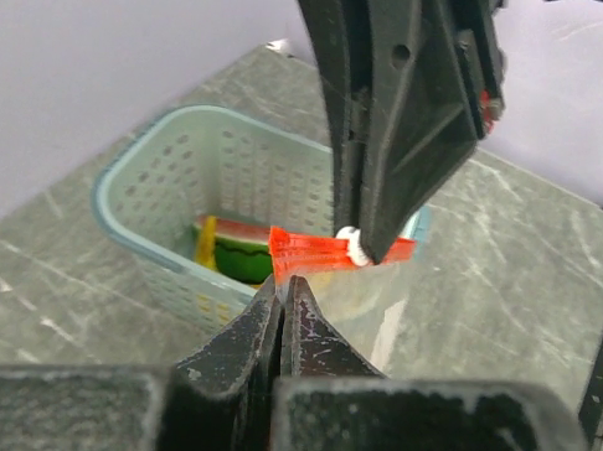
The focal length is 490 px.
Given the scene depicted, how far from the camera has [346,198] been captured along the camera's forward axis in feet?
0.655

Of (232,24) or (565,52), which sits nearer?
(565,52)

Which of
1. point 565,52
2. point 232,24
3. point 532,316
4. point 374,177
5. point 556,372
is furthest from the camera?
point 232,24

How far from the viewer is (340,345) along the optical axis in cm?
9.1

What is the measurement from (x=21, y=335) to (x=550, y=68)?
0.765m

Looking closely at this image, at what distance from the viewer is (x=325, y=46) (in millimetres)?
202

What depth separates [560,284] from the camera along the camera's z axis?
0.633 metres

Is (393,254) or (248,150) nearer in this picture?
(393,254)

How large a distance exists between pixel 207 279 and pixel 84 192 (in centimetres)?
35.2

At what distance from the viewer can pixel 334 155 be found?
20.6cm

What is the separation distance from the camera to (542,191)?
0.739 m

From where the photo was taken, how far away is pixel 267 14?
0.876 meters

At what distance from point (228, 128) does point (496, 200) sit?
41.6 centimetres

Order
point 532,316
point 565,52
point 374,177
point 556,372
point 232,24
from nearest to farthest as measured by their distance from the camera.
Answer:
point 374,177
point 556,372
point 532,316
point 565,52
point 232,24

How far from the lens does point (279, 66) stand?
2.898 feet

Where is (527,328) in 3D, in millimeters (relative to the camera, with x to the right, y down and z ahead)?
(278, 127, 587)

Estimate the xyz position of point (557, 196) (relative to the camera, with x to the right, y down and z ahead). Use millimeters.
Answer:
(392, -45, 734)

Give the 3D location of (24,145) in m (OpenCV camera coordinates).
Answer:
(-0.345, -0.100, 0.605)

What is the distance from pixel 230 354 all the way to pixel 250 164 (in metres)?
0.496

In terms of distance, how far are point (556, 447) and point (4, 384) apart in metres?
0.037

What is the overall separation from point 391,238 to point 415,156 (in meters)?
0.035

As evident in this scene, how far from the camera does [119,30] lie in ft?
2.082
